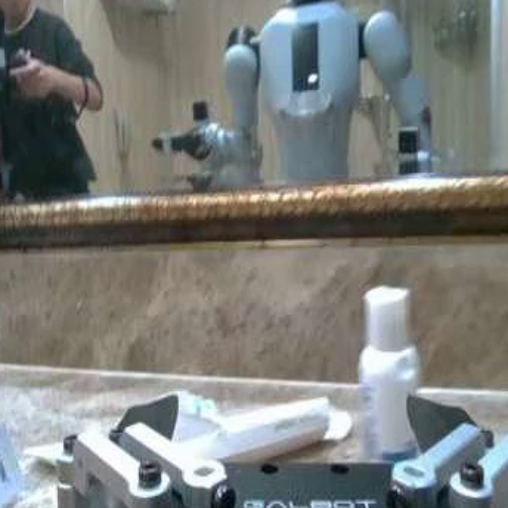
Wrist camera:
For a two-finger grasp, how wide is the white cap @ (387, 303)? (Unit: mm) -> 26mm or so.
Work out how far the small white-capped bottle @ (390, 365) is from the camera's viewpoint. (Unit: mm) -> The camera is 314mm from the small white-capped bottle @ (390, 365).
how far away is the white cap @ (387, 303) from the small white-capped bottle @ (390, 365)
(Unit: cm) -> Somewhere around 3.1cm.
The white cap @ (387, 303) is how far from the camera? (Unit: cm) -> Close to 31.3cm.
